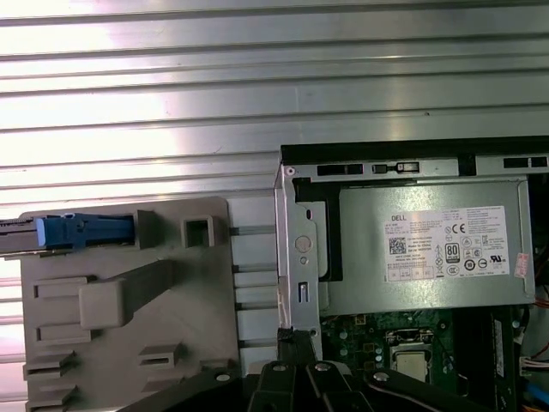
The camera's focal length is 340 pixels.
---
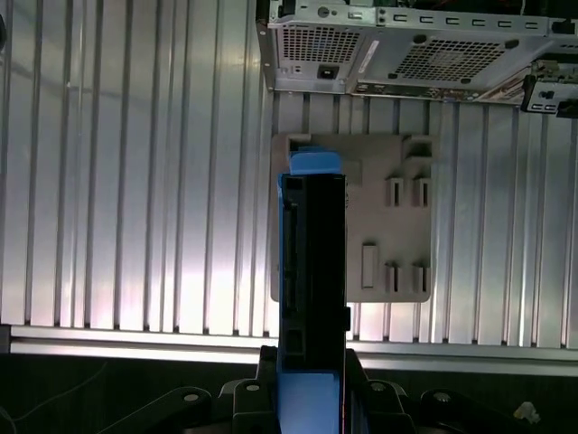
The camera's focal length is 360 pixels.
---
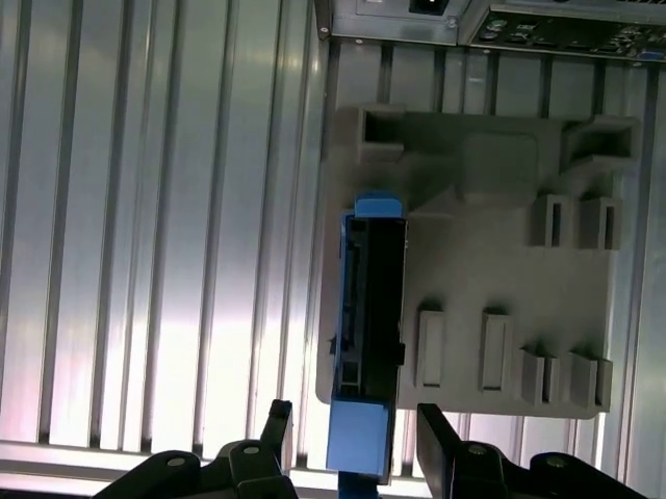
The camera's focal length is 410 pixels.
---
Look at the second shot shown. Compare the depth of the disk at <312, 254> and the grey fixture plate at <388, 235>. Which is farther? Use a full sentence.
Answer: Checking the disk at <312, 254> against the grey fixture plate at <388, 235>, the farther from the camera turns out to be the grey fixture plate.
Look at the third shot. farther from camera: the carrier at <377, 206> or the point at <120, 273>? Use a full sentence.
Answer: When the carrier at <377, 206> and the point at <120, 273> are compared by camera distance, the farther is the point at <120, 273>.
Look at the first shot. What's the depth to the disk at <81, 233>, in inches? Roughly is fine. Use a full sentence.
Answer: The distance from the camera to the disk at <81, 233> is 9in.
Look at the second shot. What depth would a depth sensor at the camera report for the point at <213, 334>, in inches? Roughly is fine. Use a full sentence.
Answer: Looking through the camera, the point at <213, 334> is about 19in away.
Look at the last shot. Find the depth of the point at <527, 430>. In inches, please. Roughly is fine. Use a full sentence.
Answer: The estimated depth of the point at <527, 430> from the camera is 12in.
